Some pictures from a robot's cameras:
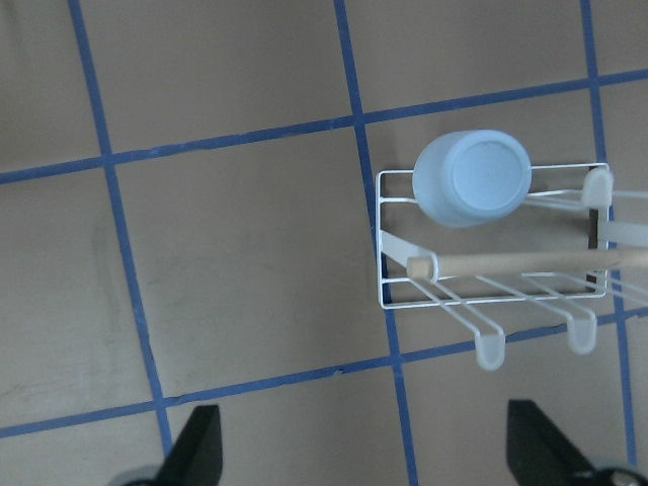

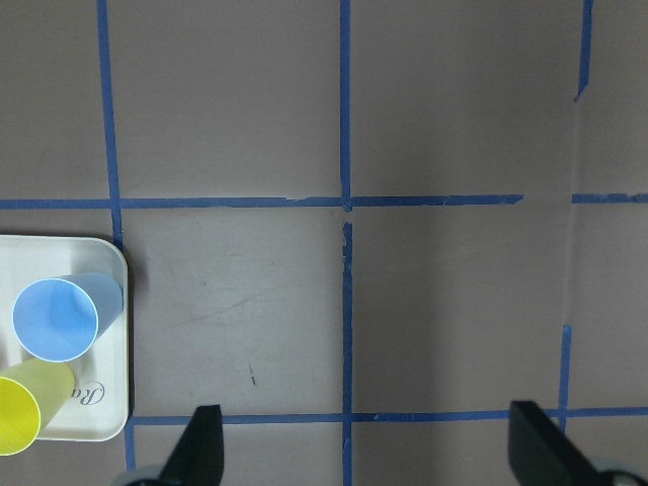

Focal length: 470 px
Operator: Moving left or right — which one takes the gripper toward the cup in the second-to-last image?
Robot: Right
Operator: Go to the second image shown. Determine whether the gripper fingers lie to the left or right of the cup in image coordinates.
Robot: Right
